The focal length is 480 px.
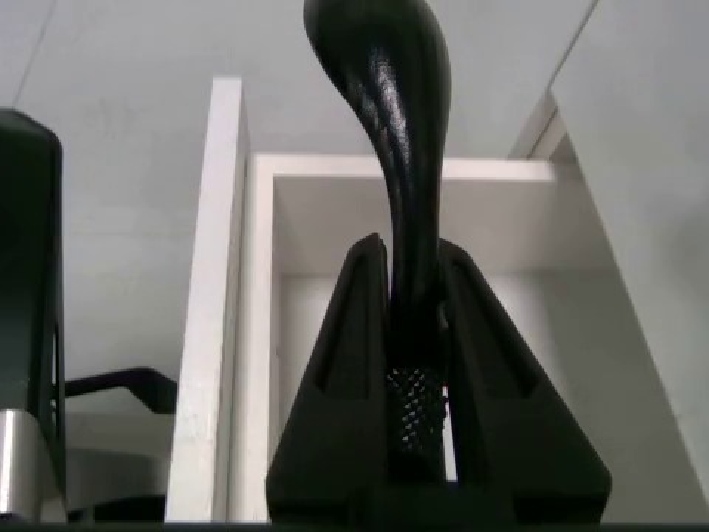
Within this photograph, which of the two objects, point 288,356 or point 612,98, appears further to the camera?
point 288,356

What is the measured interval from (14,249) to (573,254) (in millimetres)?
422

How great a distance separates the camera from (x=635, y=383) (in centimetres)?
39.2

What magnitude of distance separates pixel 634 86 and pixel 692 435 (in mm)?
169

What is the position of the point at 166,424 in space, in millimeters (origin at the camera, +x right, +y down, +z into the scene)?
(-195, 165, 507)

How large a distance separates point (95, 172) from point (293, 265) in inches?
29.09

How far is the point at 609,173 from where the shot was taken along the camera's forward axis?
260 millimetres

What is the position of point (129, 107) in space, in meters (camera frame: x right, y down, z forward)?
(-0.479, -0.339, 1.045)

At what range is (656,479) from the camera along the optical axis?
0.357 m

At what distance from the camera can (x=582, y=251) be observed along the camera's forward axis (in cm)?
41.9

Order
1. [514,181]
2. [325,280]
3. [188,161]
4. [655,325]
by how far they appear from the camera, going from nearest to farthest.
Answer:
1. [655,325]
2. [514,181]
3. [325,280]
4. [188,161]

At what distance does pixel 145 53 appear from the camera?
1.125m

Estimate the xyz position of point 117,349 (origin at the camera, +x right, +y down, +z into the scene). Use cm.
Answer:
(-38.2, 13.5, 79.3)

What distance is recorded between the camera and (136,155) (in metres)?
0.980

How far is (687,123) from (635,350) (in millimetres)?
260

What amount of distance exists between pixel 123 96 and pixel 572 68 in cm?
102.4

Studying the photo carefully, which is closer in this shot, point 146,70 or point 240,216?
point 240,216

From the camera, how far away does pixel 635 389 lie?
390 millimetres

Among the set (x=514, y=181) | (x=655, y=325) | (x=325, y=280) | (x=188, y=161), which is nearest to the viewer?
(x=655, y=325)

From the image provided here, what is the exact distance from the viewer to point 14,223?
1.016 feet

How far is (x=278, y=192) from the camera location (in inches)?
13.16

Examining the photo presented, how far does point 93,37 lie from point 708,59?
1.319 metres

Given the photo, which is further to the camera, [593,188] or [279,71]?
[279,71]
